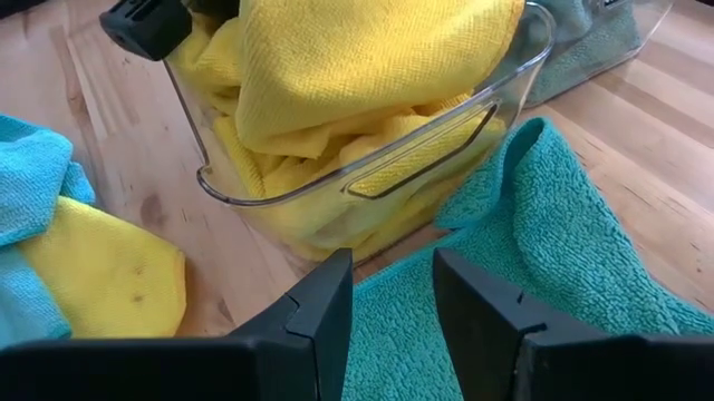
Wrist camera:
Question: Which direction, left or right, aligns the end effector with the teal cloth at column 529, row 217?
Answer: I'm going with right.

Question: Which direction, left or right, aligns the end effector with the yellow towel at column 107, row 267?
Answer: I'm going with left.

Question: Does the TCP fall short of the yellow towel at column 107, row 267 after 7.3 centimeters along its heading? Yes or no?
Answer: yes

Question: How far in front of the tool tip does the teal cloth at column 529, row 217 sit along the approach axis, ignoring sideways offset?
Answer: Estimated 0.080 meters.

